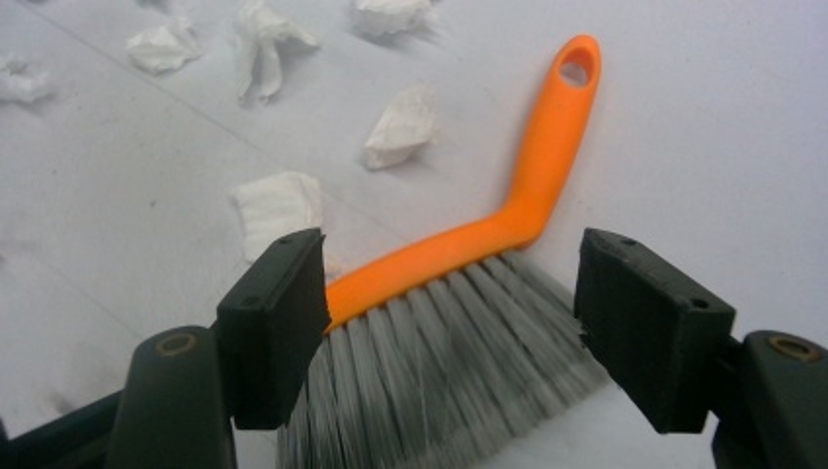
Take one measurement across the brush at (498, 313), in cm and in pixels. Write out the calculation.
Physical span ≈ 8.1 cm
Endpoints: (424, 241), (583, 396)
Span in the image = sqrt((583 - 424)^2 + (396 - 241)^2) = 222 px
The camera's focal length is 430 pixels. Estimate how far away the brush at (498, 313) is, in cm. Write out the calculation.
Distance = focal length * physical span / span in the image = 430 * 8.1 / 222 = 15.7 cm
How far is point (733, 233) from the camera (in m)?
0.18
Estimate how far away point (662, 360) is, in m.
0.07
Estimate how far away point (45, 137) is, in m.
0.20
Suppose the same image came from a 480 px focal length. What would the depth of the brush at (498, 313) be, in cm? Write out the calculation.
Distance = focal length * physical span / span in the image = 480 * 8.1 / 222 = 17.5 cm
